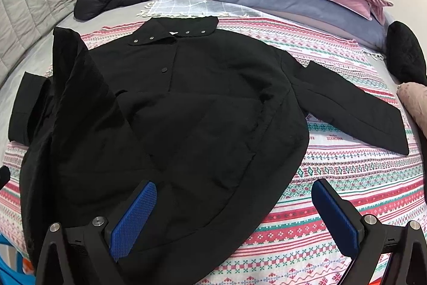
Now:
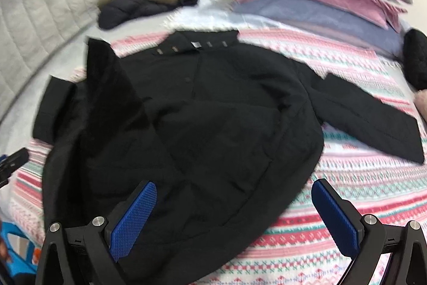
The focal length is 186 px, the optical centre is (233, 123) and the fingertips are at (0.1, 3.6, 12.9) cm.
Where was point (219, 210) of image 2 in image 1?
[202, 210]
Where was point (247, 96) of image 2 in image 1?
[227, 87]
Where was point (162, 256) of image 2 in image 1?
[149, 261]
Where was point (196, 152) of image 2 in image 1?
[174, 149]
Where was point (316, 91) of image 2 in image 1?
[299, 81]
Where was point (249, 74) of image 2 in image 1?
[229, 63]
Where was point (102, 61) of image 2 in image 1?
[70, 52]
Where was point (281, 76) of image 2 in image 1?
[262, 65]
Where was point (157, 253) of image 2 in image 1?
[143, 259]
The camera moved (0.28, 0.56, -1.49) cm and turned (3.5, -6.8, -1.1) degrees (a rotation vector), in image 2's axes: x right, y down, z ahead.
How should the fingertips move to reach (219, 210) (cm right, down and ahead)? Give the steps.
Same point in image 1: (202, 210)
Lens distortion: small
Corrected for the turn = (202, 210) rotated by (-3.5, 6.8, 1.1) degrees = (222, 223)
Disparity in y = 223 − 210 = 13 px
Pixels from centre = 223 − 123 = 100 px
Depth = (focal length × move down − pixels from centre × move ahead) / disparity = (186 × 0.56 − 100 × (-1.49)) / 13 = (104.16 − (-149)) / 13 = 253.16 / 13 = 19.5 cm
Right of the camera ≈ -1.6 cm
Down from the camera ≈ 10.0 cm
From the fingertips = (right, down, depth) − fingertips = (-1.6, 10.0, 19.5) − (0.1, 3.6, 12.9) = (-1.7, 6.4, 6.6) cm
Between the fingers? no
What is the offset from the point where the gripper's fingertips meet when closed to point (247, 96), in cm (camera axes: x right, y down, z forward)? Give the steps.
Same point in image 1: (227, 87)
Lens distortion: small
Corrected for the turn = (227, 87) rotated by (-3.5, 6.8, 1.1) degrees = (250, 99)
Disparity in x = 250 − 247 = 3 px, too small to triangulate
Depth ≈ 32.8 cm
Right of the camera = (x − centre x) × depth / focal length = (247 − 233) × 32.8 / 186 = 2.5 cm
Down from the camera = (y − centre y) × depth / focal length = (96 − 123) × 32.8 / 186 = -4.8 cm
From the fingertips = (right, down, depth) − fingertips = (2.5, -4.8, 32.8) − (0.1, 3.6, 12.9) = (2.4, -8.4, 19.9) cm
Between the fingers? no
